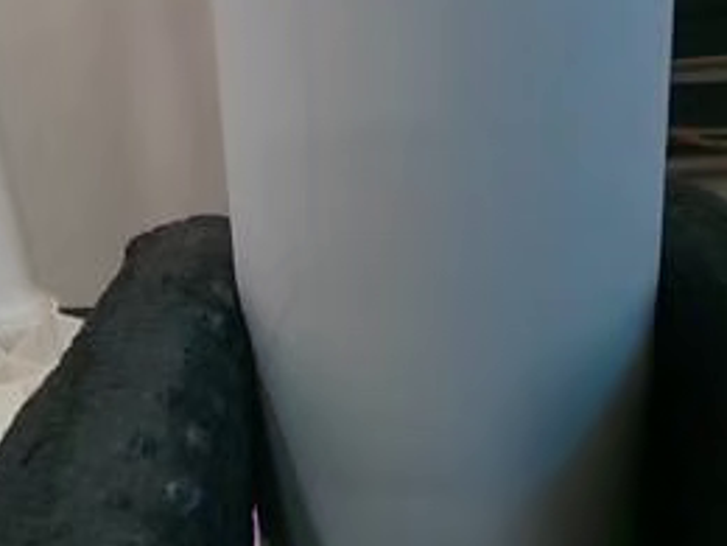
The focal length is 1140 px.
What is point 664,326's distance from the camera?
0.259ft

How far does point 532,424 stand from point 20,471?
1.22 inches

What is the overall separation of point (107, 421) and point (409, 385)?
0.72 inches

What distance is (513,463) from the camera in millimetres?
74

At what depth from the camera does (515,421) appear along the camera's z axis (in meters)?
0.073

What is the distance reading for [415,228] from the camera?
0.067 meters

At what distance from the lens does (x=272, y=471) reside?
0.082m

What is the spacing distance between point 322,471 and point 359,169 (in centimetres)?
2.2

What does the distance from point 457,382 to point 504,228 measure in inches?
0.40

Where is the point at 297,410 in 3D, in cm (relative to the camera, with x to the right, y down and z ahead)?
(-0.4, 0.9, 7.7)

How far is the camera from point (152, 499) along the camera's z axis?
63 millimetres

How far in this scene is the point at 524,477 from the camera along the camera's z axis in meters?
0.075

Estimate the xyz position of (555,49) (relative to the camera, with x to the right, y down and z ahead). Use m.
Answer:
(0.011, -0.013, 0.065)

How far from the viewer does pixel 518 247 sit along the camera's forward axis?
2.68 inches

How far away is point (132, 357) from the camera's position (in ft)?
0.236

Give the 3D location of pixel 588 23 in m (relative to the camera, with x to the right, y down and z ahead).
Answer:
(0.013, -0.015, 0.066)

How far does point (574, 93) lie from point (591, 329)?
0.050 feet
